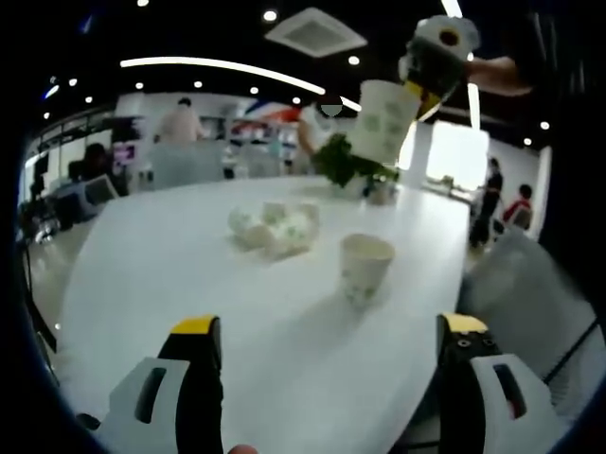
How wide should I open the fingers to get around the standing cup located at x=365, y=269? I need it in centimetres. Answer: Probably around 5.8 centimetres.
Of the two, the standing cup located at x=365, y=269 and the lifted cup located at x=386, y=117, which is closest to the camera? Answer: It's the lifted cup.
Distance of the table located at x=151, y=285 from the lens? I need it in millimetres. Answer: I'd estimate 225 millimetres.
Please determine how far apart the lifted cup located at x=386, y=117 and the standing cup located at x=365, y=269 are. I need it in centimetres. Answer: About 16.7 centimetres.
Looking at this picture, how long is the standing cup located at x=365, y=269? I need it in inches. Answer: I make the standing cup located at x=365, y=269 about 3.7 inches.
